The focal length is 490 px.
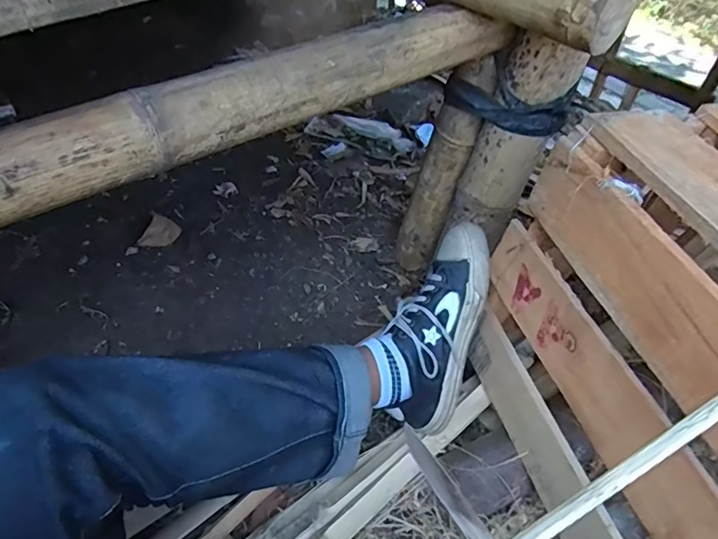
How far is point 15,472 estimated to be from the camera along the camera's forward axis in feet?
1.009

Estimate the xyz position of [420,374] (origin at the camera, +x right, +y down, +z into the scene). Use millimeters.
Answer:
(71, 127, 597)

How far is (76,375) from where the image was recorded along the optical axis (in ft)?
1.194

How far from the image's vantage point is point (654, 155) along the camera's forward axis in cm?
43.3

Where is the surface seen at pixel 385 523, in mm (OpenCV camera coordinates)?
(30, 312, 598)

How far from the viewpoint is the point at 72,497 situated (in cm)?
32.1

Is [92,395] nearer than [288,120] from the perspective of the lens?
Yes

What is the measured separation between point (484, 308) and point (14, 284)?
0.704 meters

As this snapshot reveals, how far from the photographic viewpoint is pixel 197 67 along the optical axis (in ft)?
1.319

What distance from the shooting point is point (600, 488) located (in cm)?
27.9

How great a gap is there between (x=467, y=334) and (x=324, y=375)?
0.648 ft

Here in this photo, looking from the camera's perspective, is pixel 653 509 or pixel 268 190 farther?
pixel 268 190

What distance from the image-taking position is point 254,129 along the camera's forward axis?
428mm

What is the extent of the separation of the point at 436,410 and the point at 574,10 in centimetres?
43.4

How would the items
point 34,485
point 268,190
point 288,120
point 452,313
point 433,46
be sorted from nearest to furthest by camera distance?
point 34,485 < point 288,120 < point 433,46 < point 452,313 < point 268,190

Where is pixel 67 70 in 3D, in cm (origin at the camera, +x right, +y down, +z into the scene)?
(-20.1, -13.7, 31.2)

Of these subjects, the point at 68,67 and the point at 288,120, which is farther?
the point at 288,120

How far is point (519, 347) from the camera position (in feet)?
2.387

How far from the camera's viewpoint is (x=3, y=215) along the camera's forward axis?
0.317 meters

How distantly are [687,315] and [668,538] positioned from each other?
7.71 inches

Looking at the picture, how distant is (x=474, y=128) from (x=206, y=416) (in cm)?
51.2

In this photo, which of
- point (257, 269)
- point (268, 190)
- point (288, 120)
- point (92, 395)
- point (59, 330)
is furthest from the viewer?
point (268, 190)

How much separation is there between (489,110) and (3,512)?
0.638 metres
